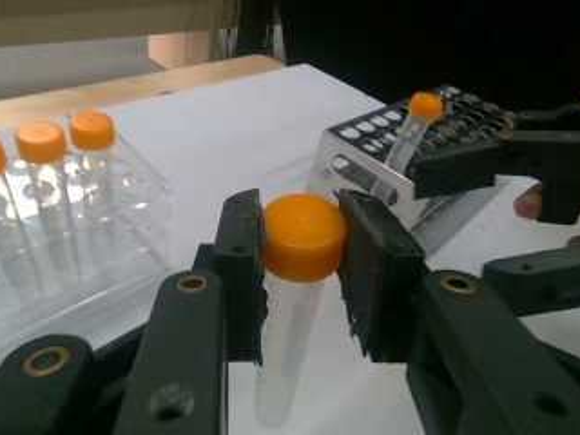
- Looking at this photo, what's the depth of the orange cap @ (305, 238)? Report lengths in centimeters.
- 9.9 cm
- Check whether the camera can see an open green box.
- No
- How much is the distance from the surface at (544, 280) to the surface at (287, 91)? Report lengths in centimeters.
- 48.9 cm
- Give me the range from the camera to the surface at (388, 93). Report lengths in centimeters.
- 123.7 cm
